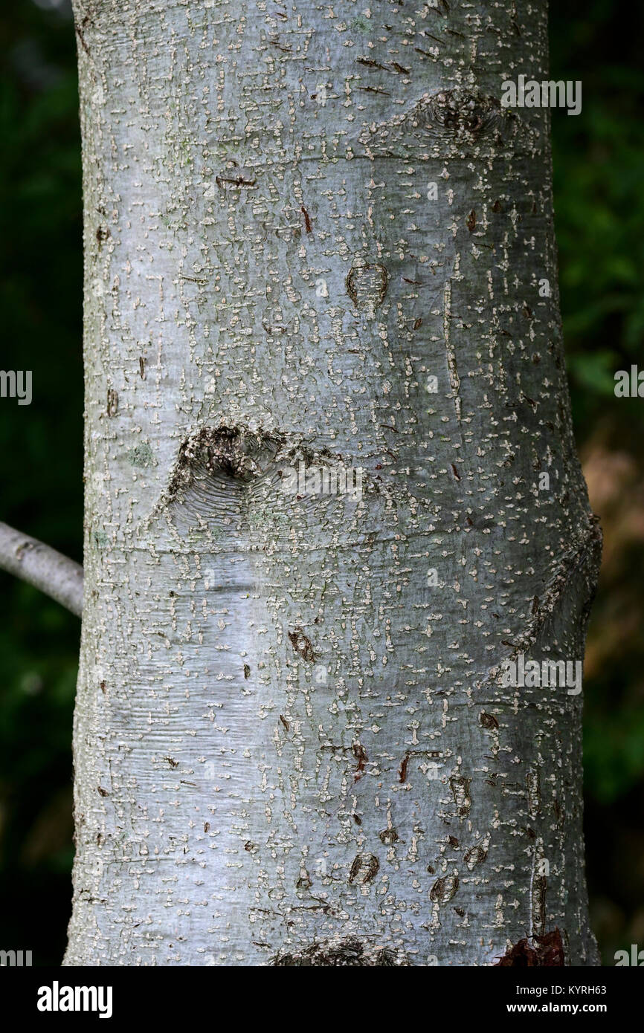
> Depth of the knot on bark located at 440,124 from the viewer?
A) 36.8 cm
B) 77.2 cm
B
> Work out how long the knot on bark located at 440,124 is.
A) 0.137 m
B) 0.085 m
B
